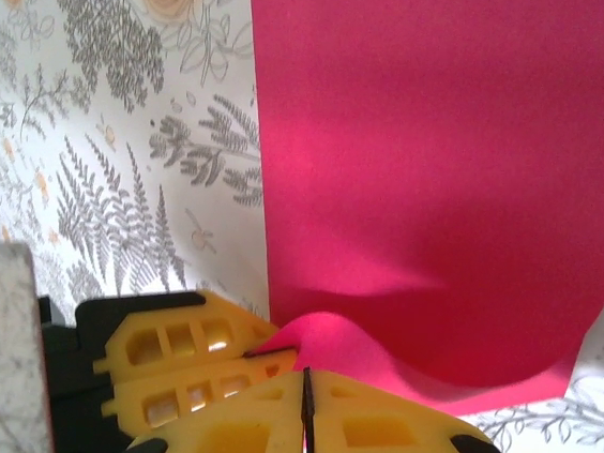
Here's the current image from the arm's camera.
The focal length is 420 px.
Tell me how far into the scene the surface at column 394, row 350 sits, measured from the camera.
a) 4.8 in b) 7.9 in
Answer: a
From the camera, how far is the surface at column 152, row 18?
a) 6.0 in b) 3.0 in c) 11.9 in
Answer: a
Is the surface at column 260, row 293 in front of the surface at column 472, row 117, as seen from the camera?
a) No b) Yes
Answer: a
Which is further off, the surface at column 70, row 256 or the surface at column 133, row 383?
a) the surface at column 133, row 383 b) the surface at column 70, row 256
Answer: b
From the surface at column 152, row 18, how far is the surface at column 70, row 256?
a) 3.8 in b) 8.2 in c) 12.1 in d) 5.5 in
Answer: b
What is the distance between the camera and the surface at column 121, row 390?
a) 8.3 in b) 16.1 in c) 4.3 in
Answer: c
